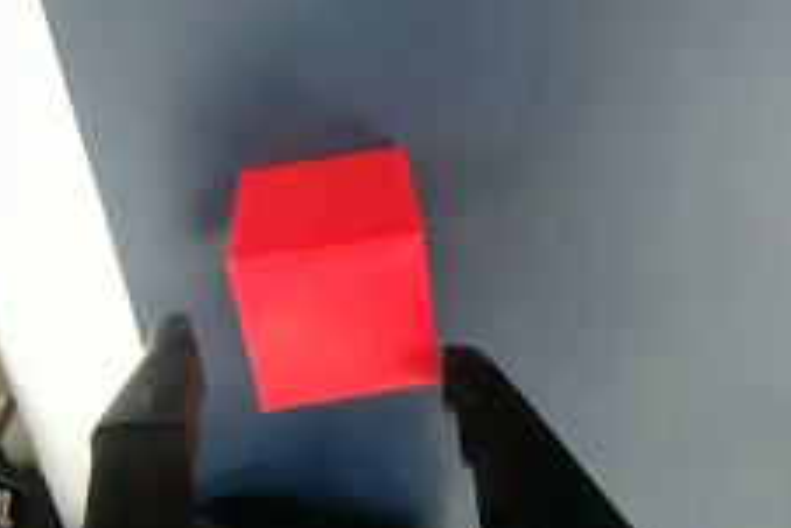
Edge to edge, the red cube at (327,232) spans 2.8 cm.
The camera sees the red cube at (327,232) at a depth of 12.6 cm.
